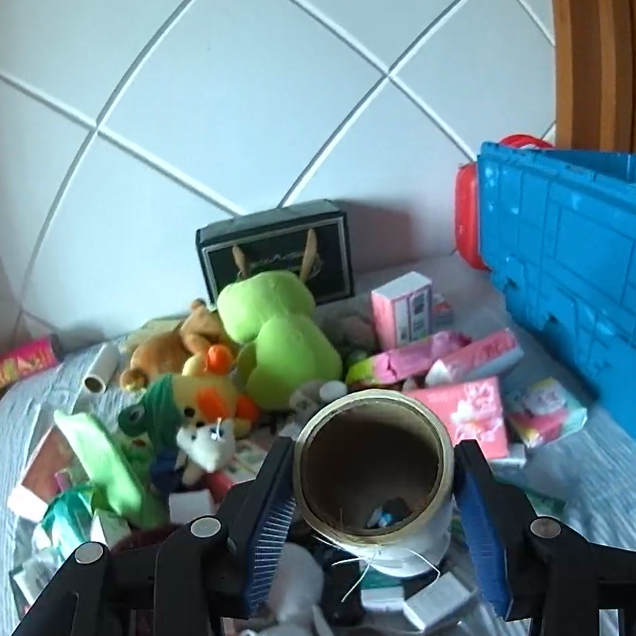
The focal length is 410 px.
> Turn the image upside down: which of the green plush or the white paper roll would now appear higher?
the white paper roll
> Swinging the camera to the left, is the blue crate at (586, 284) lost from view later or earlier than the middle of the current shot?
earlier
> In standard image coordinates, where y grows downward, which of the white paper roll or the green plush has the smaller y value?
the green plush
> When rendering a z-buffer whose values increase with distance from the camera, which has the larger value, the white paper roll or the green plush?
the green plush
